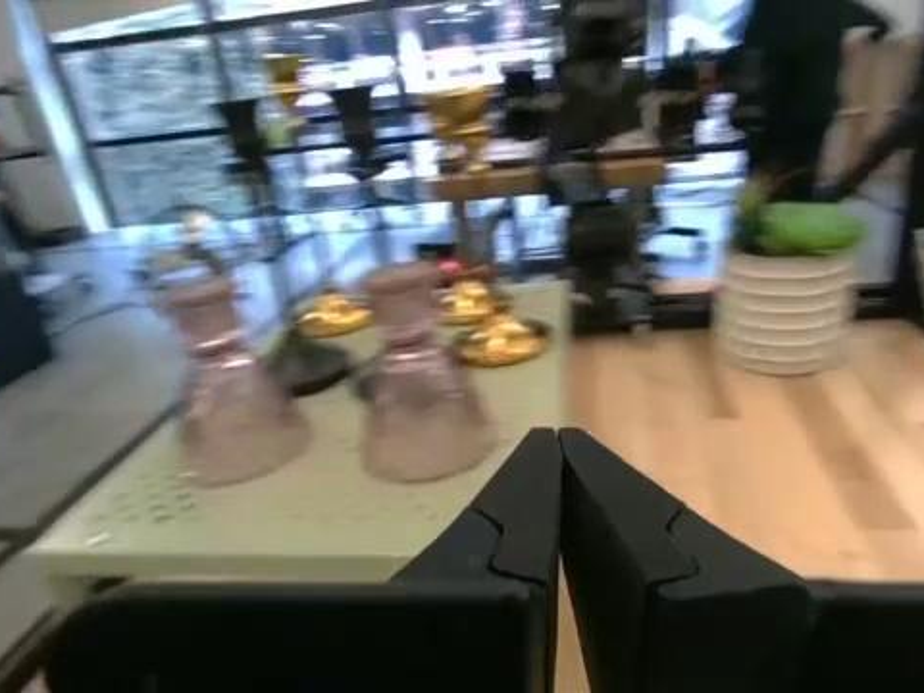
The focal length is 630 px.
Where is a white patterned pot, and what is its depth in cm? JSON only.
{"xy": [782, 305], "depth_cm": 61.8}
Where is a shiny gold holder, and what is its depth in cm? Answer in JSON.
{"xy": [337, 316], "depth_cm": 48.2}
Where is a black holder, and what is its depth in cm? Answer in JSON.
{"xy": [308, 362], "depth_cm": 39.6}
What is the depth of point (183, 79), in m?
4.442
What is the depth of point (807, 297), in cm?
60.8
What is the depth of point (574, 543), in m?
0.088
